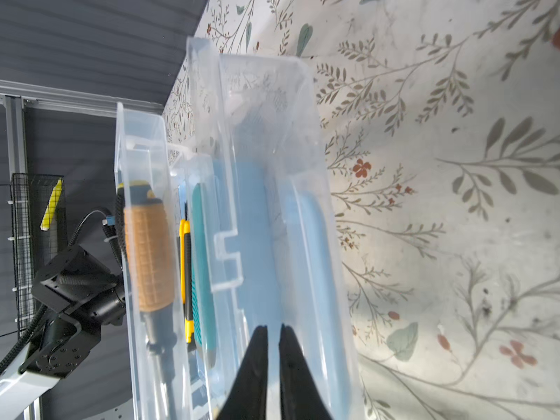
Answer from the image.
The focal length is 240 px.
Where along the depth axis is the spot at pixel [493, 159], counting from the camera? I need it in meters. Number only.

0.122

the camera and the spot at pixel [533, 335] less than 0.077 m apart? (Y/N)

N

